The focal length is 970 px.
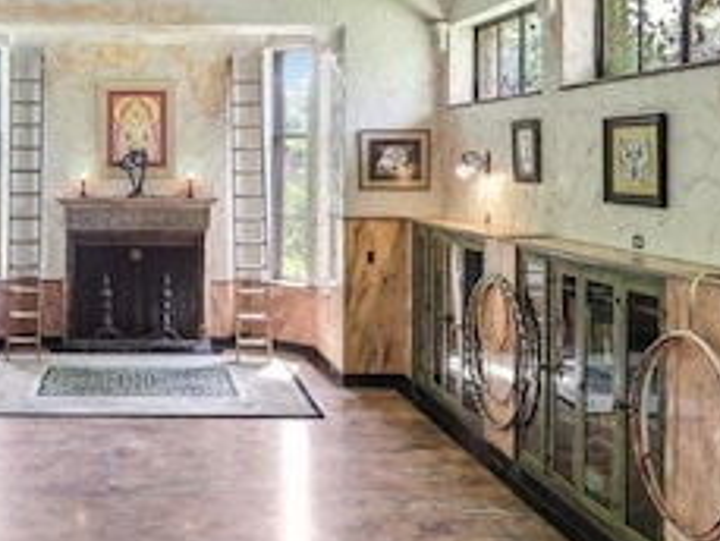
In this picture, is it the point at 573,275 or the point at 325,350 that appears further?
the point at 325,350

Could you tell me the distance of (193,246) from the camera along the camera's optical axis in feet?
29.5

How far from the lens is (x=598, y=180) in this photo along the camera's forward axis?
18.2 ft

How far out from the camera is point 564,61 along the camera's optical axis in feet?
19.3

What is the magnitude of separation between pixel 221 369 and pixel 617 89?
4.36m

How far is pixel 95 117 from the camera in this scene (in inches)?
351

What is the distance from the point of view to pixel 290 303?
9.38 metres

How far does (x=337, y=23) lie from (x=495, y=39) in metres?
1.27

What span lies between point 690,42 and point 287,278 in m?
5.14

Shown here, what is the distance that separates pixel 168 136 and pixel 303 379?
103 inches

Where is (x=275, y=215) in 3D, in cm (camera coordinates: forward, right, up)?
(933, -83, 53)

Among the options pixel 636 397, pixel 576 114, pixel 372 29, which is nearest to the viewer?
pixel 636 397

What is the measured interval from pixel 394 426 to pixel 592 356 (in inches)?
93.8

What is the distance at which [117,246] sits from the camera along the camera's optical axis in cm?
886

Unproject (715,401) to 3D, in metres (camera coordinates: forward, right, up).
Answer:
(4.18, 1.29, -0.47)

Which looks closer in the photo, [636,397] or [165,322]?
[636,397]

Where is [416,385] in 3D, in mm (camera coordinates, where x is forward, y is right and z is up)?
(7863, 370, -850)

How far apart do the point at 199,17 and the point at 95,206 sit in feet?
6.97

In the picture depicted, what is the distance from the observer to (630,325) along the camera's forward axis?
4718 mm

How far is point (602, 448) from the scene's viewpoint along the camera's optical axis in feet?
16.6

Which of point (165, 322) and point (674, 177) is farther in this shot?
point (165, 322)

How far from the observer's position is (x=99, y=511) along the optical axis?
509 cm

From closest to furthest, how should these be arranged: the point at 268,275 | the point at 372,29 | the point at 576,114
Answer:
the point at 576,114 < the point at 372,29 < the point at 268,275
